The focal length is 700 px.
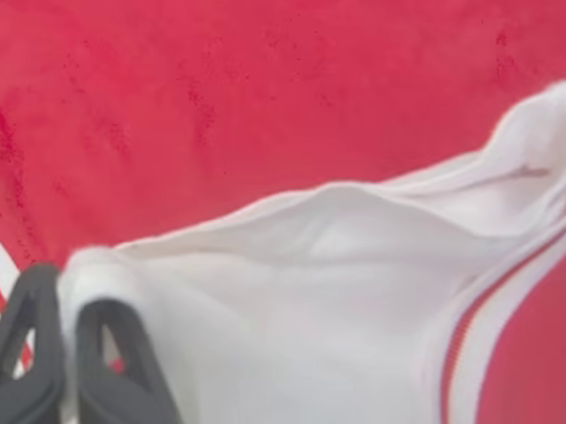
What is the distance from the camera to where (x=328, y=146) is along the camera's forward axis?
9.28 inches

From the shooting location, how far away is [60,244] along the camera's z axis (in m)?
0.21

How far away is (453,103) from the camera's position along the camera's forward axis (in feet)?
0.81

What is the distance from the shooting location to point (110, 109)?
0.773ft

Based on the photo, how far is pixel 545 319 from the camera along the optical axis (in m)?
0.22

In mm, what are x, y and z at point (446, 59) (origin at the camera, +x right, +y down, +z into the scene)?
(53, -51, 257)

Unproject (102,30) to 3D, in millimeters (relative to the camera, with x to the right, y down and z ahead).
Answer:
(-66, -68, 256)

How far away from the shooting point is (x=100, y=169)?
22.4cm

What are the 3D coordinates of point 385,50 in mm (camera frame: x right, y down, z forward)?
(34, -55, 257)

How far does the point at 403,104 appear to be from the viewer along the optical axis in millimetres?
246

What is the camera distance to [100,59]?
0.25 metres

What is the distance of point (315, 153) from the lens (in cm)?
23.4
